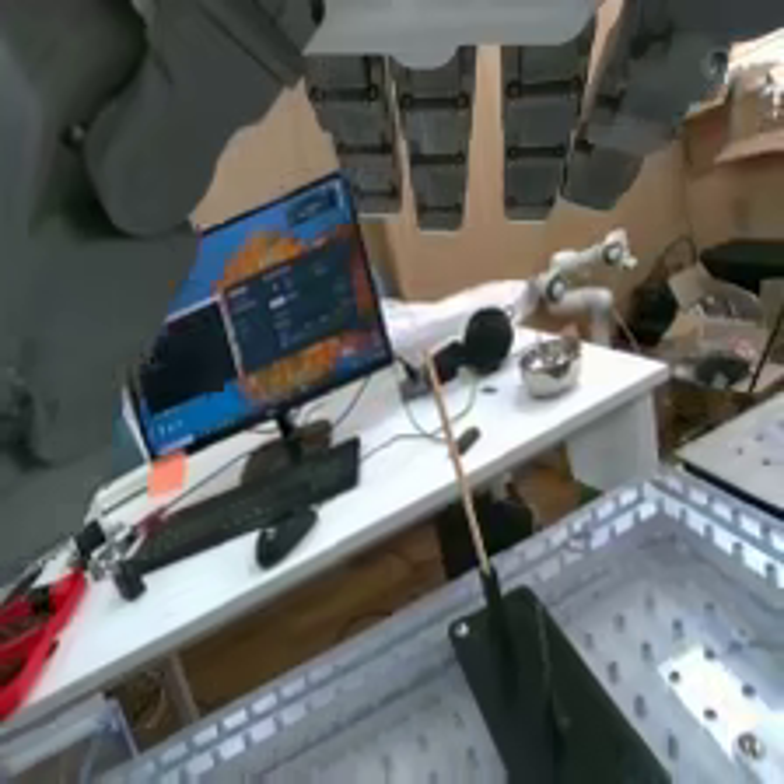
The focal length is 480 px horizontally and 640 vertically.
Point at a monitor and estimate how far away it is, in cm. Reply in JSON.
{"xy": [274, 313], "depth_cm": 100.7}
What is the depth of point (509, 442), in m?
0.753
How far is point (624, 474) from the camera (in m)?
0.796
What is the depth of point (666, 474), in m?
0.435
